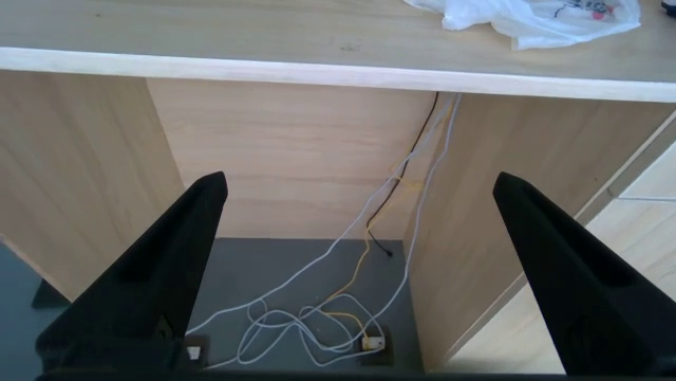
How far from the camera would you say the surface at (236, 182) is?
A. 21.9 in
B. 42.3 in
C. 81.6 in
B.
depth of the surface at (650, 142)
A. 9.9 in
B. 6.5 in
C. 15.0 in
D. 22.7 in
C.
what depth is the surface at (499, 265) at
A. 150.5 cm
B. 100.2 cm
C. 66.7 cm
C.
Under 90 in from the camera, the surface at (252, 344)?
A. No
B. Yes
B.
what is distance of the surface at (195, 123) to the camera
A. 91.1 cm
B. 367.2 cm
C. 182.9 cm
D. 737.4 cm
A.
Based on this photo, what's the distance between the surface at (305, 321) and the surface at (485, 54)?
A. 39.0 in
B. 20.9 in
A.
